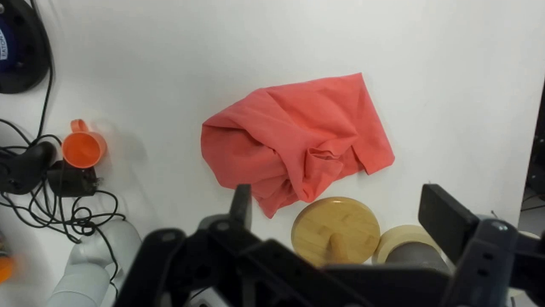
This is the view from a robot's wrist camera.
If a camera's view just spans the orange cup at column 84, row 144, would the coral-red garment at column 298, row 137 at that same distance fit inside it too?
=> no
In a smallest-to-largest lineup, would putting the coral-red garment at column 298, row 137 before the orange cup at column 84, row 144 be a mistake?
=> yes
